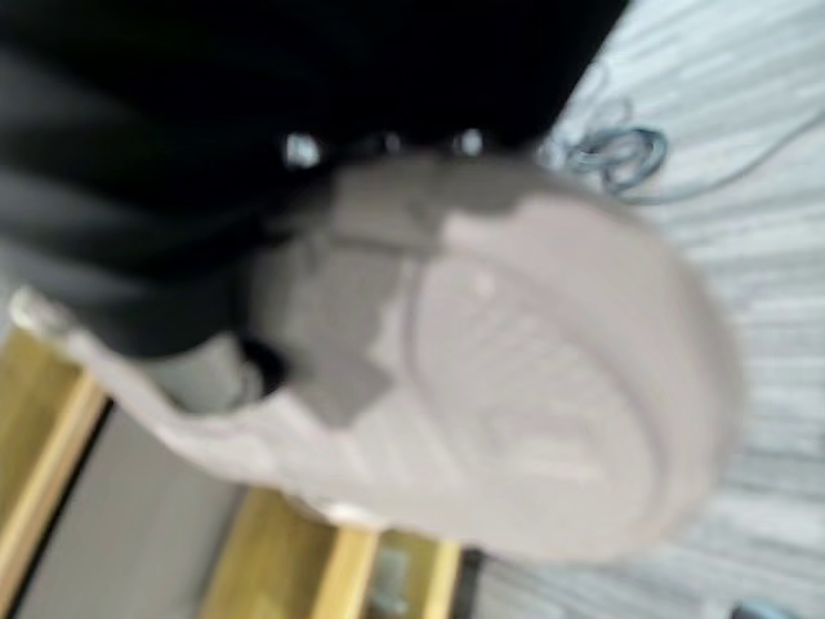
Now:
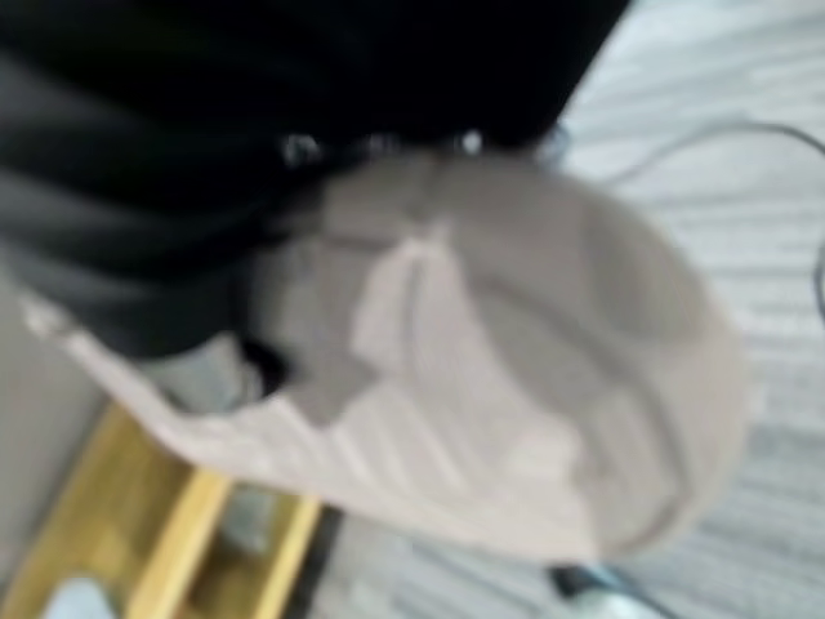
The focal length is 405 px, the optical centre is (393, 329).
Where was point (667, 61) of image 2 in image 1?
[779, 46]
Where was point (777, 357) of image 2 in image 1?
out of view
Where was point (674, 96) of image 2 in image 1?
[797, 81]
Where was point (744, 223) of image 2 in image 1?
out of view
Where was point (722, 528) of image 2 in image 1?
out of view
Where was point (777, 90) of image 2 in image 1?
out of view
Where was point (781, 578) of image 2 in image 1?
out of view
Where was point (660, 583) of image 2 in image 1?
out of view
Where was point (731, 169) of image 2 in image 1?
out of view
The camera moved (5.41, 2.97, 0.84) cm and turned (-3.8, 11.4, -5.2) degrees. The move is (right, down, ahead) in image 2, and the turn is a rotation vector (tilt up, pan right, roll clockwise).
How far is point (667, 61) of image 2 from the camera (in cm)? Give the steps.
In image 1: (779, 46)
Lens distortion: too large to triangulate
Depth ≈ 87.3 cm
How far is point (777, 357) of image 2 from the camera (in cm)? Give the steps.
In image 1: out of view, so can't triangulate
Depth ≈ 49.6 cm
